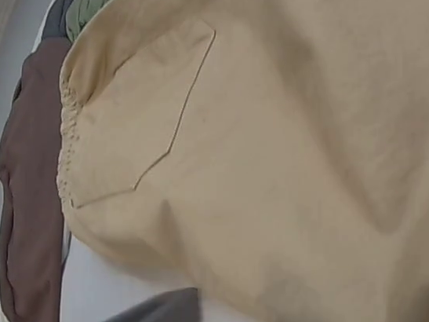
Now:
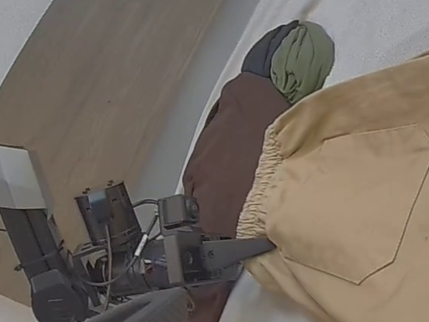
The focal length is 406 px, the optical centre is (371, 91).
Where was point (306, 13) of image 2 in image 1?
out of view
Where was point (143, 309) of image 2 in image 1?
on the gripper
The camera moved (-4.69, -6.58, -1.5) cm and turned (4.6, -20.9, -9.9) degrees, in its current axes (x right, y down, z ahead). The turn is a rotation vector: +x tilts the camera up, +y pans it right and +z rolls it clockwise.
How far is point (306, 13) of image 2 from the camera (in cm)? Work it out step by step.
In image 1: out of view, so can't triangulate
Depth: about 69.9 cm
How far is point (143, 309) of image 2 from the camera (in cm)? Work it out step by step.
In image 1: it moves with the camera, so can't triangulate
Depth: about 7.7 cm
